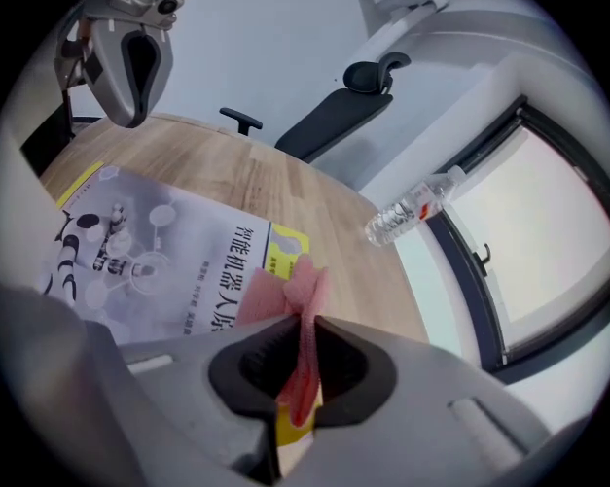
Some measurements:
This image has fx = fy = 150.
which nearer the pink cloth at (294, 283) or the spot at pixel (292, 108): The pink cloth at (294, 283).
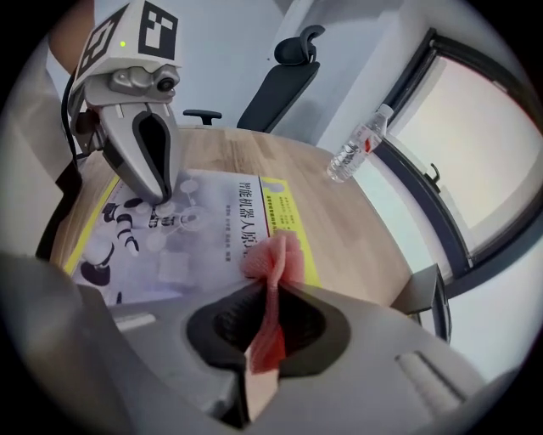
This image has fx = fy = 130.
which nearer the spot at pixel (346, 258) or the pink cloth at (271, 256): The pink cloth at (271, 256).
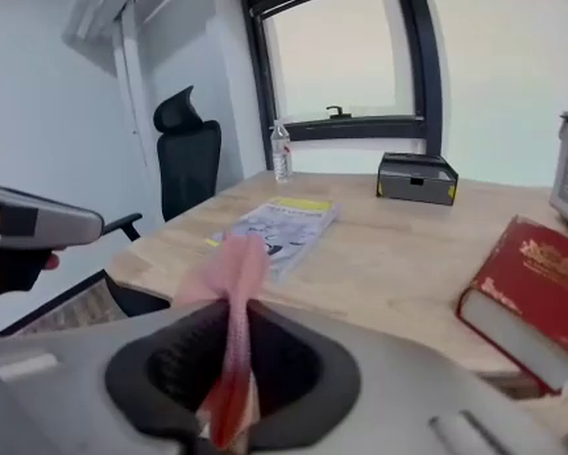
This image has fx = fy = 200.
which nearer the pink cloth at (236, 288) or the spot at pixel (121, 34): The pink cloth at (236, 288).
